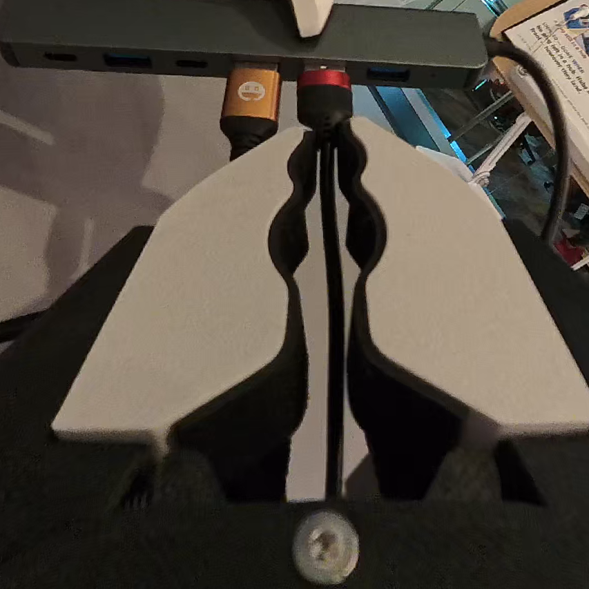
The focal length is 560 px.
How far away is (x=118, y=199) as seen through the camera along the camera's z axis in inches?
9.44

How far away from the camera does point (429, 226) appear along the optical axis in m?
0.093

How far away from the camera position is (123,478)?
0.221ft

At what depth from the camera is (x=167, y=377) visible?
76 mm

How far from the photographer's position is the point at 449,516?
58 millimetres

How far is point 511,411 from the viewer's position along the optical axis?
0.069 m

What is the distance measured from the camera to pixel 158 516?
6.0 centimetres

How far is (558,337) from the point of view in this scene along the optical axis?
0.076 m
